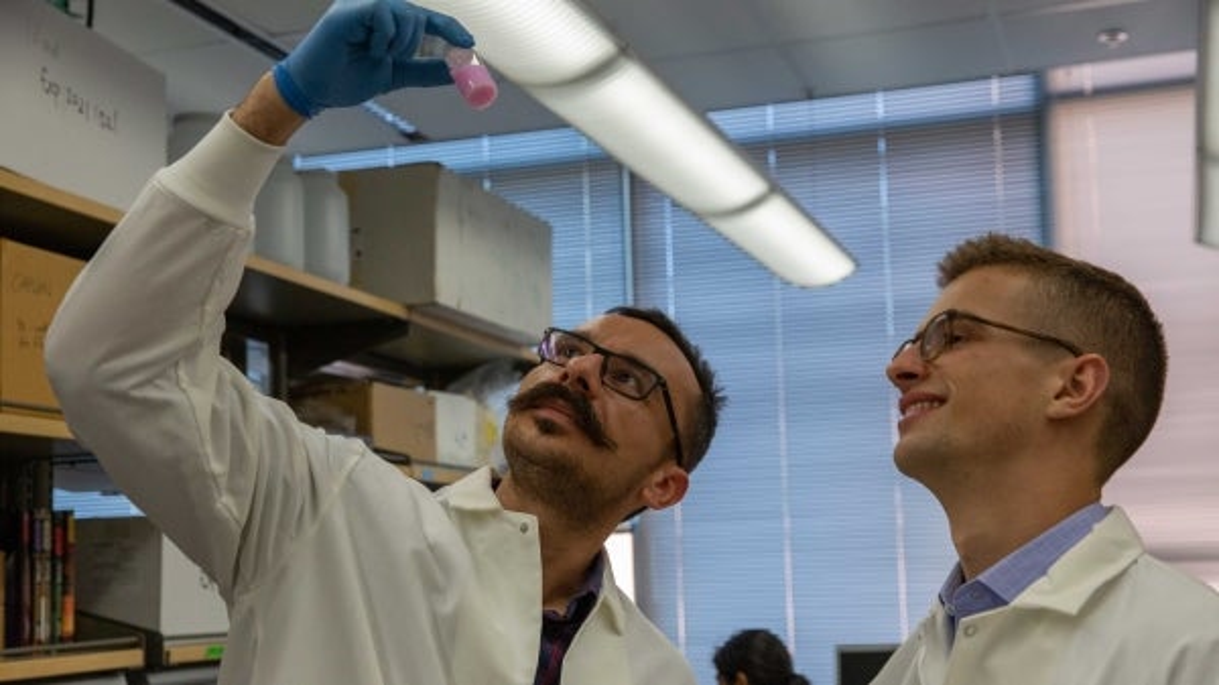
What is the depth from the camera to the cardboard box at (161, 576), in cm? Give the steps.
Opposite edges: (76, 603), (224, 604)
True size parallel to the image plane ≈ 27.4 cm
Size in the image = √((224 − 76)² + (604 − 603)²) = 148 px
Focal length ≈ 1330 px
Depth = focal length × true size ÷ size in the image = 1330 × 27.4 ÷ 148 = 246.2 cm
